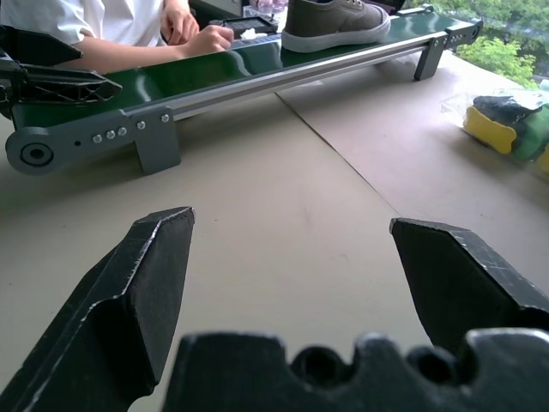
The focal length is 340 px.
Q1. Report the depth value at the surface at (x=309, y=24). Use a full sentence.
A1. In camera coordinates, the surface at (x=309, y=24) has a depth of 40.4 cm.

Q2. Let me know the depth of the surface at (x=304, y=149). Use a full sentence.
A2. The picture puts the surface at (x=304, y=149) at a depth of 38.3 cm.

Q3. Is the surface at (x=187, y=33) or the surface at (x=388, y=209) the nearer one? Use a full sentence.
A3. Comparing the surface at (x=187, y=33) and the surface at (x=388, y=209), the smaller distance from the camera belongs to the surface at (x=388, y=209).

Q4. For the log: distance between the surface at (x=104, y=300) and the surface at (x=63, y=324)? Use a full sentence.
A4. Taking depth into account, the surface at (x=104, y=300) and the surface at (x=63, y=324) are 0.7 cm apart.

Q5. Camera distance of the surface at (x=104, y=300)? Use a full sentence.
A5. From where the picture was taken, the surface at (x=104, y=300) is about 5.7 cm away.

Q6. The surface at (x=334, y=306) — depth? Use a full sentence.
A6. Measured from the camera, the surface at (x=334, y=306) is 24.1 cm away.

